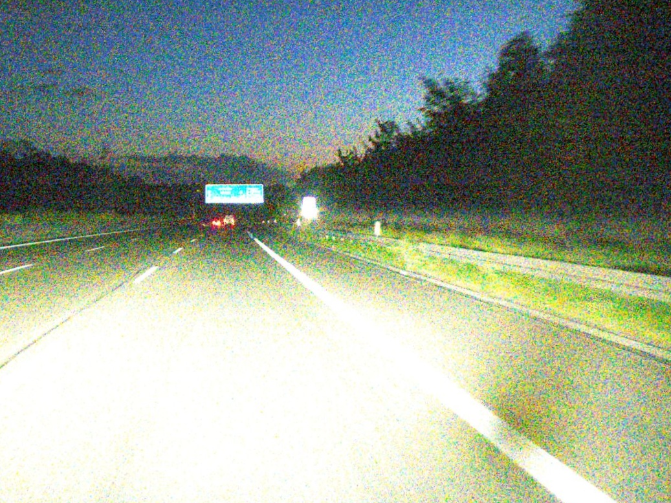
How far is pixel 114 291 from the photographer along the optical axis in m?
19.8

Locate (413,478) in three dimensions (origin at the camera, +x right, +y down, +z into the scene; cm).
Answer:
(45, 127, 627)

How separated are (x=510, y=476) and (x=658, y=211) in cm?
1536

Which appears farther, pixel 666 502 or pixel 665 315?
pixel 665 315

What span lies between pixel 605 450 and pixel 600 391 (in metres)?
2.61

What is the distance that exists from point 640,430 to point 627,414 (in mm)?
656

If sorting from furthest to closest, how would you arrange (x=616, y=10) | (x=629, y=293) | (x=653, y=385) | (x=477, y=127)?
(x=477, y=127) > (x=616, y=10) > (x=629, y=293) > (x=653, y=385)

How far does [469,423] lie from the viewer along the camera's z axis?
7.88m

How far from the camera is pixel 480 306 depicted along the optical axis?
59.7 feet

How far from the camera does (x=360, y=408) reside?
27.9 feet

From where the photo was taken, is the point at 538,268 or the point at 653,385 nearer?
the point at 653,385

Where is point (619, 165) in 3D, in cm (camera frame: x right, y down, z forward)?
(594, -174, 2252)

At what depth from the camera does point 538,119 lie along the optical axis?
28081 millimetres

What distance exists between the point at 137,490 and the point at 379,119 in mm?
55742

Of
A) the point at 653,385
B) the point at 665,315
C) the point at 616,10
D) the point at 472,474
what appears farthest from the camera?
the point at 616,10

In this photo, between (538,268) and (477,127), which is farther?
(477,127)

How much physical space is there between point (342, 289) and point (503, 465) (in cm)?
1516

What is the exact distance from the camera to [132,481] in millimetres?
5900

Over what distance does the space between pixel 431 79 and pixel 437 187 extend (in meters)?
4.04

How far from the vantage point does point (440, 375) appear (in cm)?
1030

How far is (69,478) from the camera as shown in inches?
234

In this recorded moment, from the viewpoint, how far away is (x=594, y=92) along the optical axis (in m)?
23.1

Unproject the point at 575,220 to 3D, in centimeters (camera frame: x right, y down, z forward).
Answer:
(544, -68, 2437)
